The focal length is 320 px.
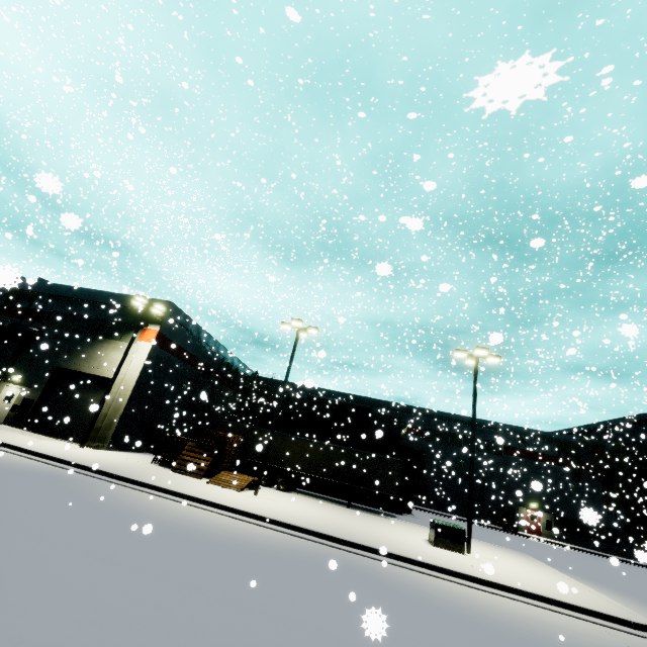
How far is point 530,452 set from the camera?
37188mm

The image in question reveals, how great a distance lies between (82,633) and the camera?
14.1 feet

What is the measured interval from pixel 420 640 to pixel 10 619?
6749mm

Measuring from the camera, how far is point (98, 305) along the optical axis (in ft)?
84.6

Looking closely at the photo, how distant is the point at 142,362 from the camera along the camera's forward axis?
2302 centimetres

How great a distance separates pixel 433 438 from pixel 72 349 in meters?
37.4

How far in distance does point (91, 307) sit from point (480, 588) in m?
29.8

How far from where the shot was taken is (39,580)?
5301mm

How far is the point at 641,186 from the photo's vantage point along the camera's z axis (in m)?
3.24

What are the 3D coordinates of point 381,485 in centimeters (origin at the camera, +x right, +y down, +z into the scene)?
(432, 1206, 2405)

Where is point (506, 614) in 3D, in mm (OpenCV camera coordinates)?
(5091, 8065, 8977)

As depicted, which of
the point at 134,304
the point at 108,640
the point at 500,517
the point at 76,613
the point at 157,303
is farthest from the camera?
the point at 500,517

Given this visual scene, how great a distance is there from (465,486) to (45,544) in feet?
131

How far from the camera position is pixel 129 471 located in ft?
50.6

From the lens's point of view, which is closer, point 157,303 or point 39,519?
point 39,519

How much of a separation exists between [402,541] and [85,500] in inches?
487

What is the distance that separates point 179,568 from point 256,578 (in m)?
1.71

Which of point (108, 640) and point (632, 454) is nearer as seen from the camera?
point (108, 640)

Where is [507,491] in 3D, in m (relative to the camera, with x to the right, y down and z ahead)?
(20.48, 18.68, 35.91)

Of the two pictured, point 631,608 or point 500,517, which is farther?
point 500,517

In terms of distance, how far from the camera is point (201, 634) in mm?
4895

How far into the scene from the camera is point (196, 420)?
103 ft

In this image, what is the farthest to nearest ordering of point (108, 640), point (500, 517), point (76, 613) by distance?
point (500, 517), point (76, 613), point (108, 640)
